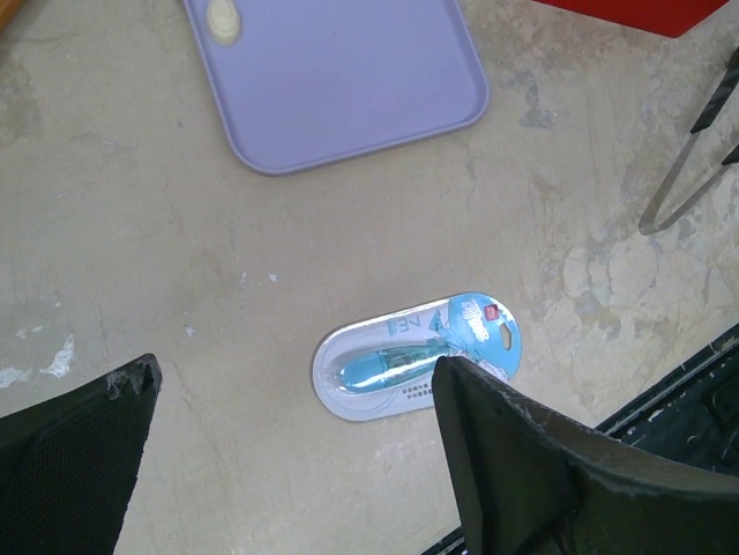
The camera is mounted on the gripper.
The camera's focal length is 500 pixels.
Horizontally, the lavender tray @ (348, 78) is offset from the gripper to the right.
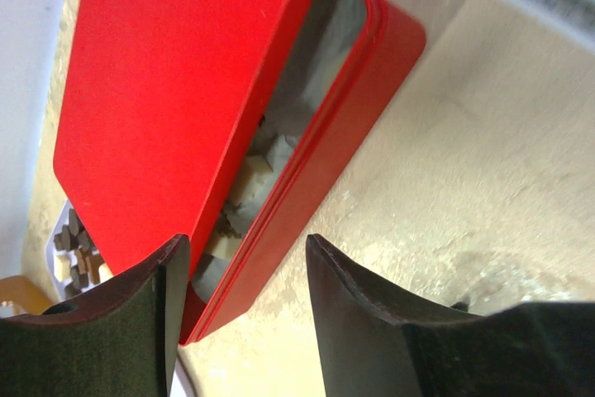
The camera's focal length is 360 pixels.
Horizontally, the red box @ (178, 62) is offset from the gripper to the left.
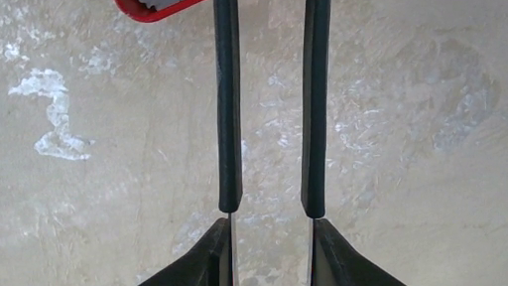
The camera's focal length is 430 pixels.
Horizontally, the red tray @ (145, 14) is offset from the gripper to the left.
